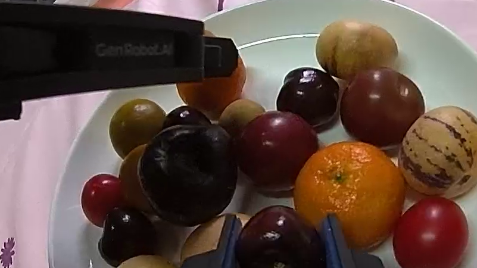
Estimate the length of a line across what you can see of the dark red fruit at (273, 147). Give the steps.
Real span ≈ 3.7 cm
Edge pixels: (251, 181), (296, 114)
Apparent span = √((296 − 251)² + (181 − 114)²) = 81 px
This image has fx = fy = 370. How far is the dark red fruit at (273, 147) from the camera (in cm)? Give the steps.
Distance from the camera = focal length × real span / apparent span = 370 × 3.7 / 81 = 16.9 cm
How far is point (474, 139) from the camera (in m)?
0.13
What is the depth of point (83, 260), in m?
0.18
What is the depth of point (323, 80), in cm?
19.1
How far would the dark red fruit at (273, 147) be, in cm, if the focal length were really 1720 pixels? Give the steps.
Distance from the camera = focal length × real span / apparent span = 1720 × 3.7 / 81 = 78.6 cm
